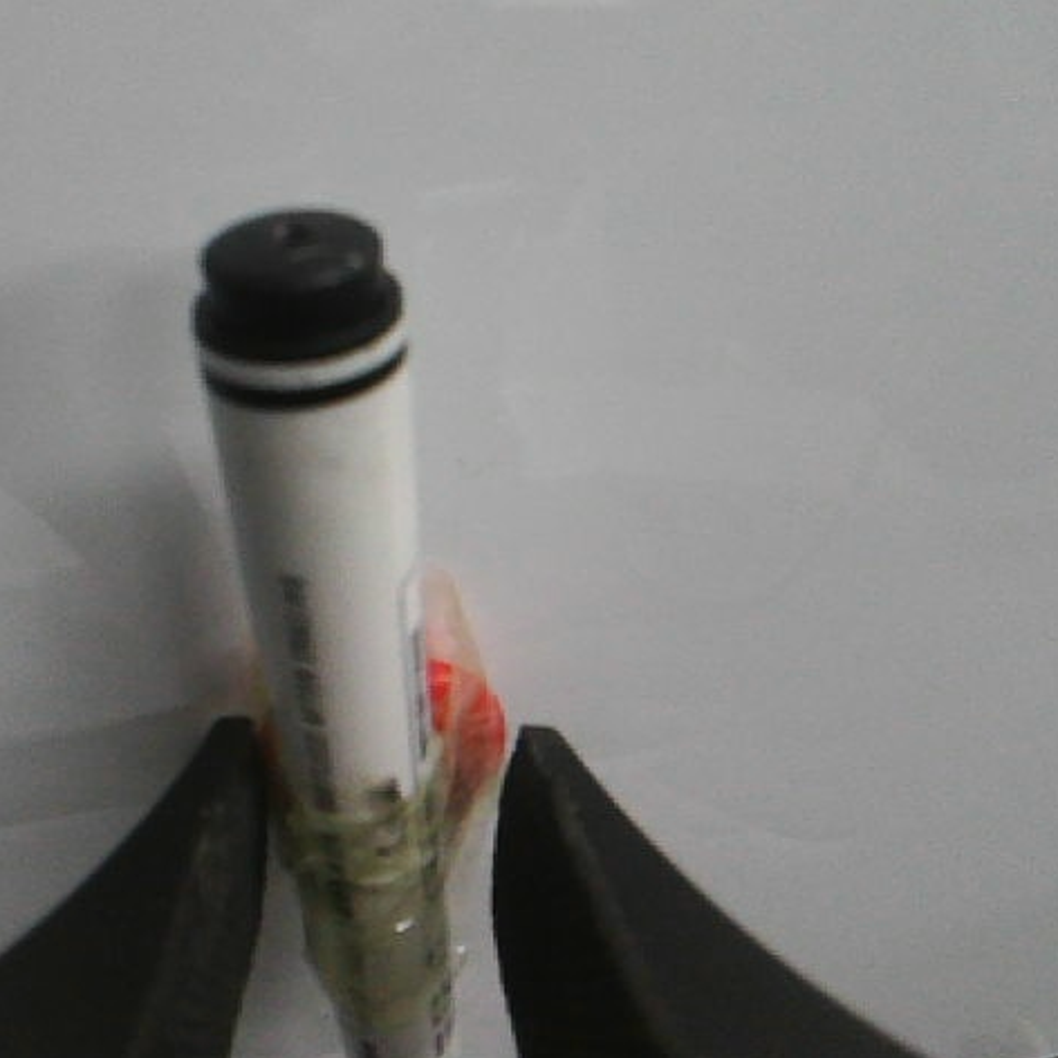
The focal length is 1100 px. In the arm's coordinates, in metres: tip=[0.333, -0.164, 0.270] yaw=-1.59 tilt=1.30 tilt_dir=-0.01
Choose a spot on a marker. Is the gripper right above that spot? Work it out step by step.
Marker: pixel (326, 581)
Going straight down, the gripper lands at: (387, 803)
Offset right in the picture ≈ -0.006 m
Offset up in the picture ≈ -0.008 m, after correcting for the viewing angle (in raw pixels, the point is above the landing spot)
Picture right, in the arm's axes = (cos(yaw), sin(yaw)) = (cos(-1.59), sin(-1.59)) = (-0.019, -1.000)
Picture up, in the arm's axes = (-sin(yaw), cos(yaw)) = (1.000, -0.019)
Move = offset right · picture right + offset up · picture up = -0.006 · (-0.019, -1.000) + (-0.008) · (1.000, -0.019) = (-0.008, 0.006) m
New position = tip + move = (0.333, -0.164) + (-0.008, 0.006) = (0.325, -0.158) m
Length of the move = √((-0.008)² + 0.006²) = 0.010 m
Lined up (within 0.02 m)? 0.010 < 0.02, so yes
